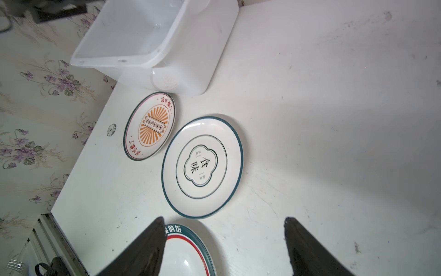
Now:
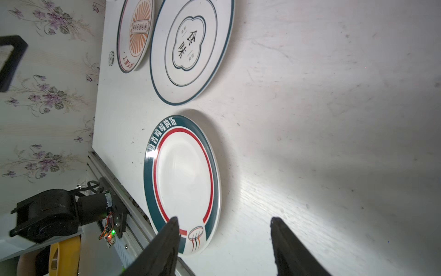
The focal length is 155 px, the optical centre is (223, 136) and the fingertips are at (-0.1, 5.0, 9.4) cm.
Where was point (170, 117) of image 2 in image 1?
[176, 225]
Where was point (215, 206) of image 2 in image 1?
out of view
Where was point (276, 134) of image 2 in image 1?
[266, 268]
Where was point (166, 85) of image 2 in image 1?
[174, 190]
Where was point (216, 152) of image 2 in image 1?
[216, 268]
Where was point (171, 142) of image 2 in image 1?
[170, 245]
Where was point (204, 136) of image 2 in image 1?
[206, 249]
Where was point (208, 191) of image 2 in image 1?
out of view
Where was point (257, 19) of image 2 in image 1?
[256, 176]
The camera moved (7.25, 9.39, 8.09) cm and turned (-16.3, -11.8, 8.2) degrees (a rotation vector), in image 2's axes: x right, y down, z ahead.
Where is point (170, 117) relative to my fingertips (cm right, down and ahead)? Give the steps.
In image 1: (176, 225)
Lens distortion: small, but non-square pixels can throw off triangulation
Estimated depth ~ 22.7 cm
Right of the camera = (x - centre x) * depth / focal length = (170 - 223) * 22.7 / 155 = -7.8 cm
Down from the camera = (y - centre y) * depth / focal length = (117 - 136) * 22.7 / 155 = -2.8 cm
From the fingertips = (right, down, depth) - fingertips = (-7.8, -2.8, 22.7) - (-0.1, 5.0, 9.4) = (-7.7, -7.8, 13.3) cm
If I closed now, would that point be between the fingertips? no
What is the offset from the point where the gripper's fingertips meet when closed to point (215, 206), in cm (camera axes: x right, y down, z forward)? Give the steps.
In image 1: out of view, so can't triangulate
Estimated depth ~ 17.5 cm
Right of the camera ~ -0.9 cm
Down from the camera ~ 7.4 cm
From the fingertips = (right, down, depth) - fingertips = (-0.9, 7.4, 17.5) - (-0.1, 5.0, 9.4) = (-0.8, 2.4, 8.1) cm
If I closed now, would that point be between the fingertips? no
